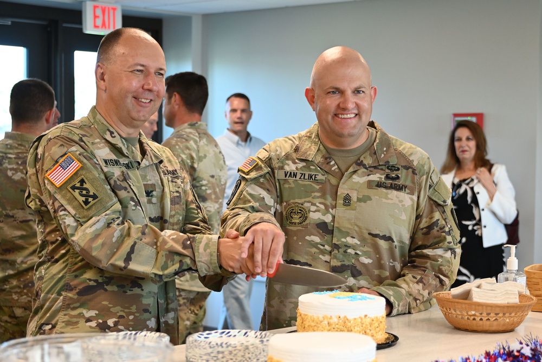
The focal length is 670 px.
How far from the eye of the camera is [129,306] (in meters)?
2.22

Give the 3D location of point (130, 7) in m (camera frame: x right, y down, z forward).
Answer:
(-1.35, -1.66, 6.42)

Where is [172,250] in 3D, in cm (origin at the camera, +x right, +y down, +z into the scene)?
(-31, 22, 208)

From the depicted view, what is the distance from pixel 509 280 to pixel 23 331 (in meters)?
2.58

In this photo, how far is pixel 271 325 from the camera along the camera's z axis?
248 centimetres

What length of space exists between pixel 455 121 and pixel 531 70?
2.31ft

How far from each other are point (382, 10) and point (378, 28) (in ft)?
0.52

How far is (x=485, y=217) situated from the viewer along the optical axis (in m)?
4.89

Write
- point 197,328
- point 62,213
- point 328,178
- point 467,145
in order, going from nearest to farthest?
point 62,213
point 328,178
point 197,328
point 467,145

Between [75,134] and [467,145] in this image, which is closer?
[75,134]

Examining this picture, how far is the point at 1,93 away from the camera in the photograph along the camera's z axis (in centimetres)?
620

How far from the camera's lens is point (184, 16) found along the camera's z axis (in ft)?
22.7

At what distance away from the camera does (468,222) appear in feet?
16.1

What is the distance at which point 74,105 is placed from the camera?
6520 mm

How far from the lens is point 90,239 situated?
79.3 inches

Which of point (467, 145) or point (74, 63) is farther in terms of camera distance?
point (74, 63)

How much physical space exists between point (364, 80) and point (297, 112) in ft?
13.0

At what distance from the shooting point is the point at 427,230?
8.03 feet

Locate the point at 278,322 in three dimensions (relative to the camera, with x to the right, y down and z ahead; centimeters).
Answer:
(3, 52, 246)

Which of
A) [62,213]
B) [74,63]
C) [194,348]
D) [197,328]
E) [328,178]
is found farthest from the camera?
[74,63]

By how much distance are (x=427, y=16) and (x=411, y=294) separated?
3.95 metres

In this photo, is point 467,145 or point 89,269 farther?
point 467,145

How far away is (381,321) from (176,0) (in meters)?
4.95
